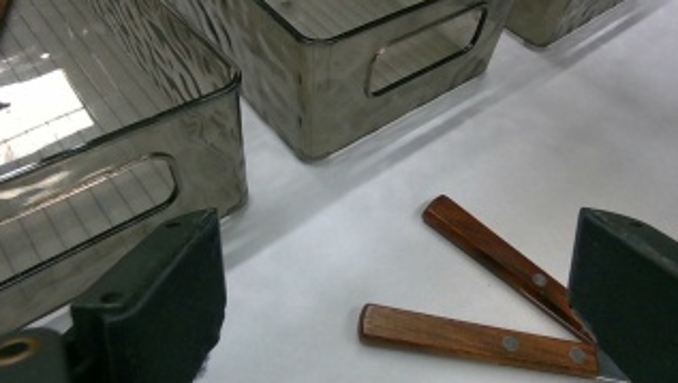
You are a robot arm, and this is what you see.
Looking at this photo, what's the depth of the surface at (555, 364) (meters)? 0.179 meters
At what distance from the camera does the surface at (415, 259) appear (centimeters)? 21.5 centimeters
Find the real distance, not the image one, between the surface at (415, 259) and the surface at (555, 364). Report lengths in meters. 0.072 meters
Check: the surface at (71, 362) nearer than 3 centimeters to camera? nope
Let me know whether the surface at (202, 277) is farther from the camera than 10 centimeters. nope
